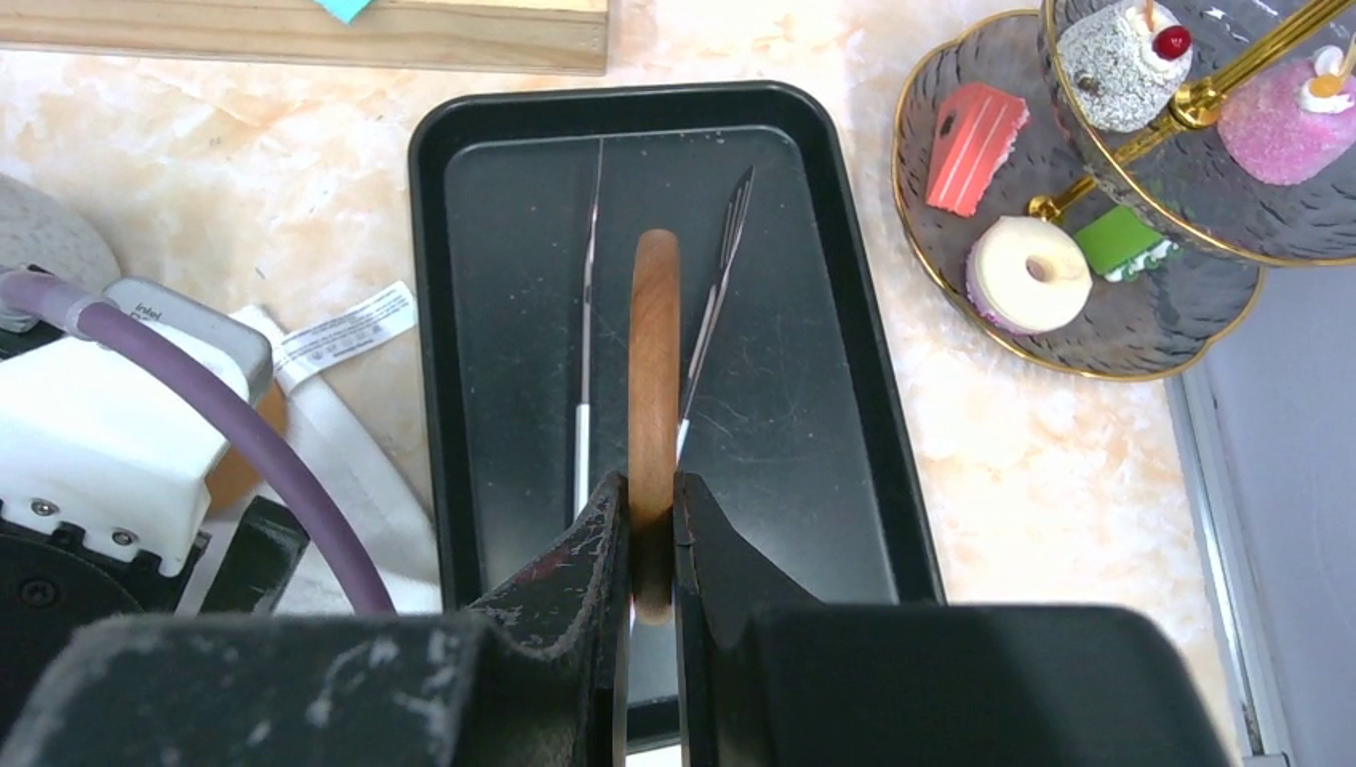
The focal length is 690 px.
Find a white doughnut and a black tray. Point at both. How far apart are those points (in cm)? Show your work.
White doughnut: at (1028, 278), depth ≈ 38.3 cm
Black tray: at (798, 440), depth ≈ 38.0 cm
Gap in the image plane ≈ 15.7 cm
Depth gap = 38.3 − 38.0 = 0.3 cm
Distance = √(gap in the image plane² + depth gap²) = √(15.7² + 0.3²) = 15.7 cm
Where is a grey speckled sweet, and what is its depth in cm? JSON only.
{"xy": [1123, 91], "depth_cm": 29.8}
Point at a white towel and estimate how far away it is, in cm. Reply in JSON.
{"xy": [331, 440], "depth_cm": 34.3}
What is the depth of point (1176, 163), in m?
0.318
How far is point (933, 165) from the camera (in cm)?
41.9
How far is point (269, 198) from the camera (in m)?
0.373
